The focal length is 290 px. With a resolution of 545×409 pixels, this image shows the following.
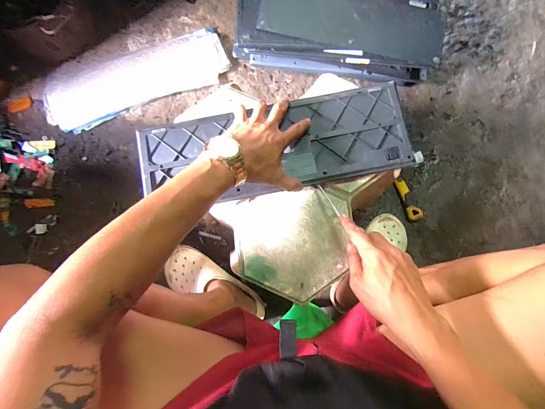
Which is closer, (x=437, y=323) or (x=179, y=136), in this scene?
(x=437, y=323)

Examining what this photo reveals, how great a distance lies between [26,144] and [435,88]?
107.7 centimetres

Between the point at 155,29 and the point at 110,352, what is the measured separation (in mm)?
788

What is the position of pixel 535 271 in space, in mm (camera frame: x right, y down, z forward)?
(321, 82, 350)

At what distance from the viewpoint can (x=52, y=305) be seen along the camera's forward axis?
23.6cm

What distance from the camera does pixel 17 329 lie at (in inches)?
8.90

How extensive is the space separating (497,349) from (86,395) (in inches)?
16.81

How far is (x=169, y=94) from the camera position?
76.2cm

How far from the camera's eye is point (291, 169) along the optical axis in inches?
18.37

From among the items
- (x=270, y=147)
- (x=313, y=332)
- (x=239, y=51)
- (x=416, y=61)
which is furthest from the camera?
(x=239, y=51)

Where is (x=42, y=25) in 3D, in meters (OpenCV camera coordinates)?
(-0.513, -0.400, 0.640)

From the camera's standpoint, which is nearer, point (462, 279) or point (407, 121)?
point (462, 279)

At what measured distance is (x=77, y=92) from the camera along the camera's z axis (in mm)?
732

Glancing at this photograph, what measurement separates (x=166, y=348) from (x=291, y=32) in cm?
65.4

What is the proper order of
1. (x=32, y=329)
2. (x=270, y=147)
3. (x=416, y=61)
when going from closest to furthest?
(x=32, y=329) < (x=270, y=147) < (x=416, y=61)

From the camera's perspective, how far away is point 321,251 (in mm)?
479

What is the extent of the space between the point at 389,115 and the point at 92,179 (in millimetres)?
726

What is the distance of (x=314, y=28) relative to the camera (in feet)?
2.096

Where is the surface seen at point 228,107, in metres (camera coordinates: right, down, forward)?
(-0.079, -0.172, 0.507)

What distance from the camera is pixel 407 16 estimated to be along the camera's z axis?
64.2 cm

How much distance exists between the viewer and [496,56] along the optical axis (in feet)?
2.618

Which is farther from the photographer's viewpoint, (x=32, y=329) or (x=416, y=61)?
(x=416, y=61)

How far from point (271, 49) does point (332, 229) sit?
0.450 metres
